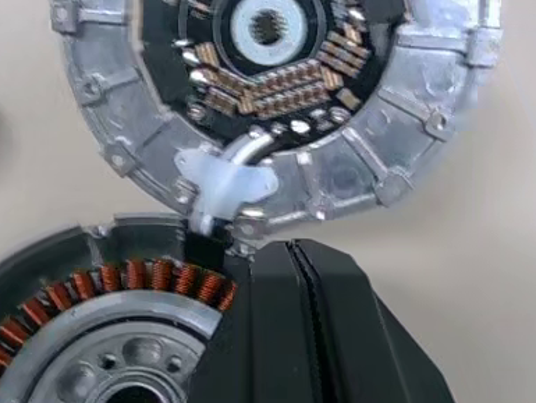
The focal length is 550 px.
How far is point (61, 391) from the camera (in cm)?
11.2
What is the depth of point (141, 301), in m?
0.12
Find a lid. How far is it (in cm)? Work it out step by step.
Pixel: (280, 29)
Edge pixels: (64, 50), (497, 50)
Apparent size = 497 - 64 = 433 px
Real size ≈ 9.1 cm
Distance = focal length · real size / apparent size = 550 · 9.1 / 433 = 11.6 cm
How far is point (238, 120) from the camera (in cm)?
12.6
